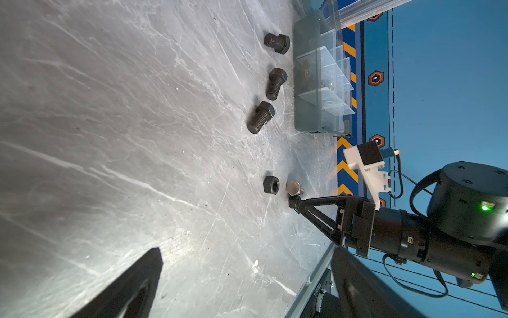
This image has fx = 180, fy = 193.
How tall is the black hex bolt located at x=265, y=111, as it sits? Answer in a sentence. The black hex bolt located at x=265, y=111 rises 2.4 centimetres from the table.
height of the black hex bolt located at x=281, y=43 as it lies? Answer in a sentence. As it sits, the black hex bolt located at x=281, y=43 is 2.3 centimetres tall.
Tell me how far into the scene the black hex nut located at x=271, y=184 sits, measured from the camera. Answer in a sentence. Along the camera's viewing axis, the black hex nut located at x=271, y=184 is 25.5 centimetres out.
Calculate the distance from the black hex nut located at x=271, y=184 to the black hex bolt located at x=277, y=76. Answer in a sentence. The actual distance between the black hex nut located at x=271, y=184 and the black hex bolt located at x=277, y=76 is close to 14.7 centimetres.
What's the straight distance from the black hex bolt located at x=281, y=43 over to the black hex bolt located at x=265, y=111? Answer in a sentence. The black hex bolt located at x=281, y=43 and the black hex bolt located at x=265, y=111 are 11.3 centimetres apart.
